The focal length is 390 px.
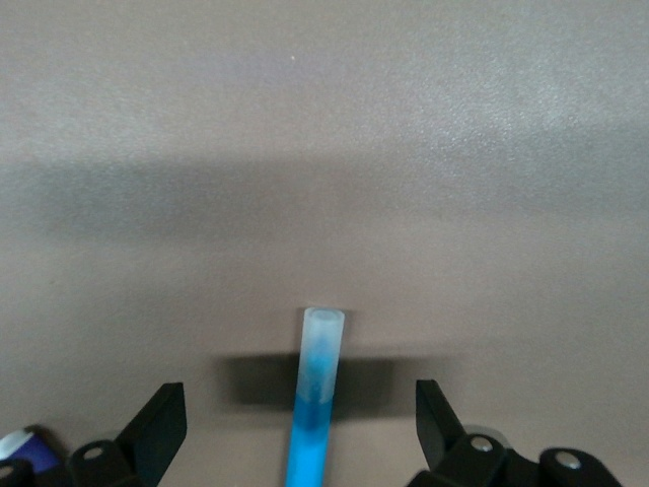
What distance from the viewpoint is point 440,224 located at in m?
0.145

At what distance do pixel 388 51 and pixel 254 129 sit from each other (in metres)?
0.053

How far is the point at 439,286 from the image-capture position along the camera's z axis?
0.494 ft

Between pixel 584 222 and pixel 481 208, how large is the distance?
39 millimetres

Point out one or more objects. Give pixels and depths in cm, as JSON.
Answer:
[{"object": "bright blue marker", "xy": [316, 411], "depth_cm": 15.1}]

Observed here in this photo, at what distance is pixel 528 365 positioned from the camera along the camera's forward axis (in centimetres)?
15.8

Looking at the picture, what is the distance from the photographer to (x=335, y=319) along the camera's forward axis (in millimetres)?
148

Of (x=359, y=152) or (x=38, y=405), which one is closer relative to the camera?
(x=359, y=152)

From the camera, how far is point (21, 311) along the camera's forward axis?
155mm

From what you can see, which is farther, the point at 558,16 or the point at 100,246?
the point at 100,246

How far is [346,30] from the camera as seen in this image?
0.131 meters

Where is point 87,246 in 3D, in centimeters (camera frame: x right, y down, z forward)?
(-9.1, 0.0, 14.9)

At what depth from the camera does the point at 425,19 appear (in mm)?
129

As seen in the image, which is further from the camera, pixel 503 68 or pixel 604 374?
pixel 604 374

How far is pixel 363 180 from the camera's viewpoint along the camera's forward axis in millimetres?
142

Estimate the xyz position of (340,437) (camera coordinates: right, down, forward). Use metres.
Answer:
(0.006, 0.082, 0.167)

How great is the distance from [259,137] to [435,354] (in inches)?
4.25

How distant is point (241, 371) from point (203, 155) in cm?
8.7
